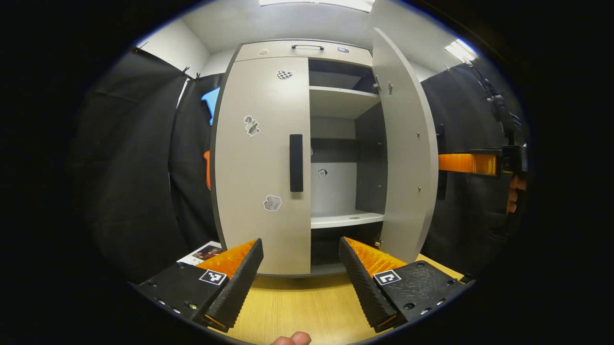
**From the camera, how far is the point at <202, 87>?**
About 27.8 in.

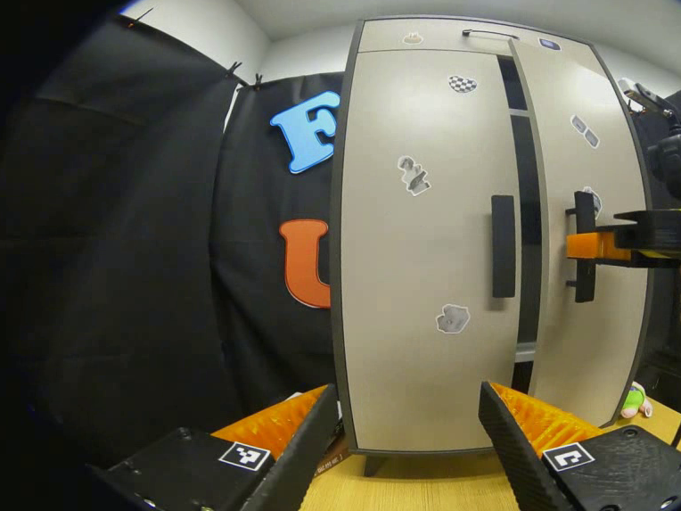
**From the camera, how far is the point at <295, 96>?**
About 35.3 in.

